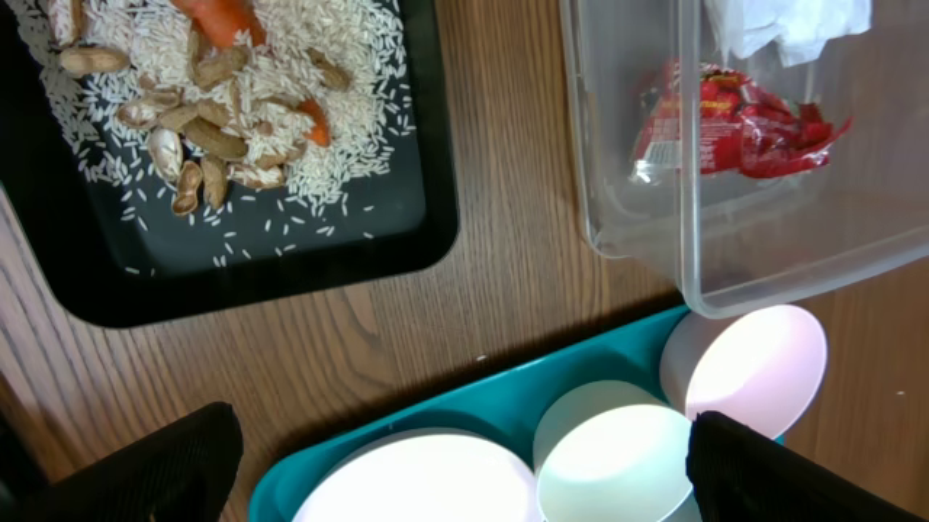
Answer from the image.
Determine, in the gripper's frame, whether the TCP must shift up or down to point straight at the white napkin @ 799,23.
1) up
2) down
1)
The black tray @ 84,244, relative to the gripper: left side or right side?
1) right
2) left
2)
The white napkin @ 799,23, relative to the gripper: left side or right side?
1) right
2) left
1)
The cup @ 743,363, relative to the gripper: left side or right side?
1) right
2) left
1)
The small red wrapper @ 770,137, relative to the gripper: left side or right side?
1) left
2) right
2)
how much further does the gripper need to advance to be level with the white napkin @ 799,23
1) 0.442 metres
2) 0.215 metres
2)
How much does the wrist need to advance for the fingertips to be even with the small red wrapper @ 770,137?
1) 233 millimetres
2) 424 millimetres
1)
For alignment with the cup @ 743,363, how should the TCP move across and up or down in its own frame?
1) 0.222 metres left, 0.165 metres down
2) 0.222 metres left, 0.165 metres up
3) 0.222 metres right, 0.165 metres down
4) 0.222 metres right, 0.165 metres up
3)
